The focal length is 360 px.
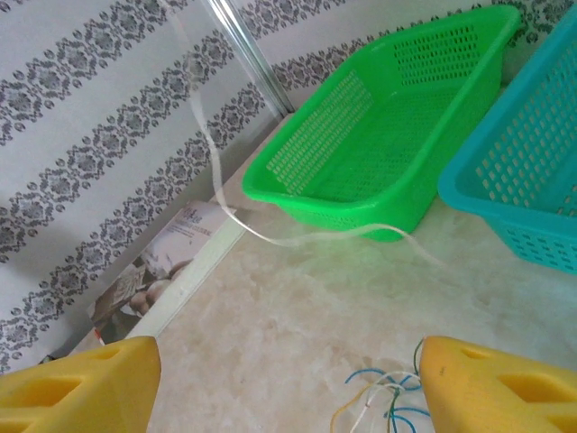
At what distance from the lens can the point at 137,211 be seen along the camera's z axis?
2.372 feet

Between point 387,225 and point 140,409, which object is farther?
point 387,225

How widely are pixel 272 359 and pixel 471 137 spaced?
0.292 metres

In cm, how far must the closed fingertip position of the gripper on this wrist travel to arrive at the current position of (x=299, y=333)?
30.7

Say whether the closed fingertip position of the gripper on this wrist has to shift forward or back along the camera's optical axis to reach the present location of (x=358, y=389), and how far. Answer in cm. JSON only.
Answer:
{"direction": "forward", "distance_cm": 21.8}

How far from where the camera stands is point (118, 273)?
2.350 feet

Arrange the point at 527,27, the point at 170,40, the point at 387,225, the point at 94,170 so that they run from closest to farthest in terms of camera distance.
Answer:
the point at 387,225
the point at 527,27
the point at 94,170
the point at 170,40

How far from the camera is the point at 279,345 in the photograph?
0.392m

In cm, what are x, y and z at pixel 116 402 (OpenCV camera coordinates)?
(-3.5, 3.7, 7.2)

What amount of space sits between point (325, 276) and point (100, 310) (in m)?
0.392

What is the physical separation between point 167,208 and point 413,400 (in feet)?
2.046

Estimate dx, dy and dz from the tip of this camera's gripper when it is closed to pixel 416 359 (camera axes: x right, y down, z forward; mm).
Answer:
(109, 84, 209)

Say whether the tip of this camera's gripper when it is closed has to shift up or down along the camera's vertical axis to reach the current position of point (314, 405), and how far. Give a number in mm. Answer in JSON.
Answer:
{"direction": "down", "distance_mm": 134}

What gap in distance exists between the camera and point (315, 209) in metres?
0.367

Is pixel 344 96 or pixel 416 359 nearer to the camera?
pixel 416 359

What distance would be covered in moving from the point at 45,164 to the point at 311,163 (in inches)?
18.19

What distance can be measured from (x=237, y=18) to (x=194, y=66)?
0.464ft

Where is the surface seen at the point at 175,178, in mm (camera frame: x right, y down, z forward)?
(-244, -91, 763)

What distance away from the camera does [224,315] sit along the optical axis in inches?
18.63

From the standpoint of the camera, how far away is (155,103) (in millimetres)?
712

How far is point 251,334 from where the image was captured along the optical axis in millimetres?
424

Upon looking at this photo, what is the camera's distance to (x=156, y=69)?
703mm

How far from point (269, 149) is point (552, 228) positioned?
1.248 feet

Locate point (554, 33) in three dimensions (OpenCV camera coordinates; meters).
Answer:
(0.254, -0.178, 0.335)

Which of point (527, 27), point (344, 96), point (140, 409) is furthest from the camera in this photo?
point (344, 96)

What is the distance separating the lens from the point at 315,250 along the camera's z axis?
46.6 centimetres
